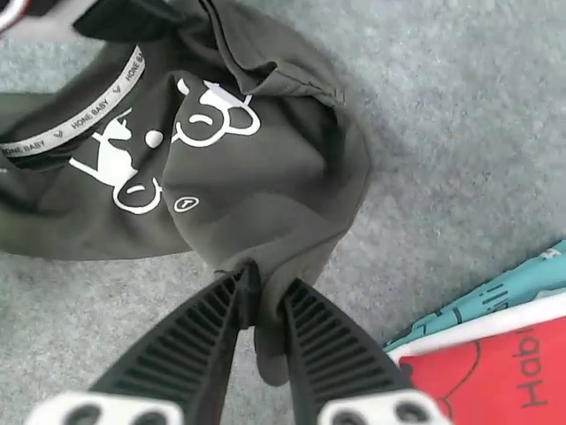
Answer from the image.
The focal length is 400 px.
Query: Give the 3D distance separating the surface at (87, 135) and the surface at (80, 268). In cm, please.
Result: 8.9 centimeters.
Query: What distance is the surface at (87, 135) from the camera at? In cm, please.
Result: 24.3 centimeters.
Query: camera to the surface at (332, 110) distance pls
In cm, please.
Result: 23.9 centimeters.
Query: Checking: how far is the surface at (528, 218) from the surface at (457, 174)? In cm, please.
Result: 6.4 centimeters.
